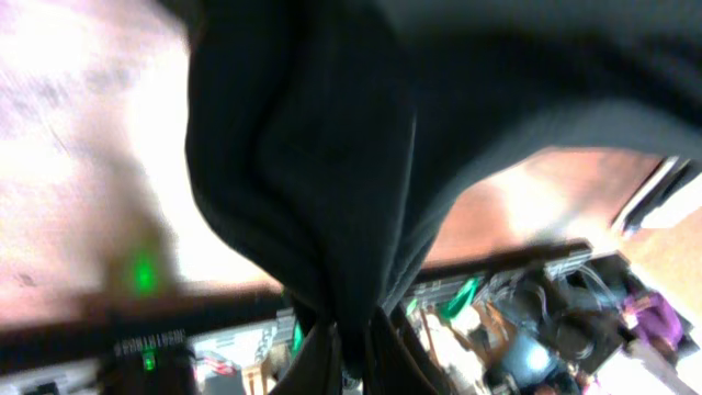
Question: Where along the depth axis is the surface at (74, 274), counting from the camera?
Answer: 21.4 cm, roughly.

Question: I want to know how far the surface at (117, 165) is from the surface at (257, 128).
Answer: That's roughly 8.9 cm.

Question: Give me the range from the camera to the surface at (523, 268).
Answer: Depth: 49.6 cm.

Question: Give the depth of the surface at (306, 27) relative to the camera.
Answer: 13.9 cm from the camera.

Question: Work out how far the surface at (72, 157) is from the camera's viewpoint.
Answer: Estimated at 16.6 cm.

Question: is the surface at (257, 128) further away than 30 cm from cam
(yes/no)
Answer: No.

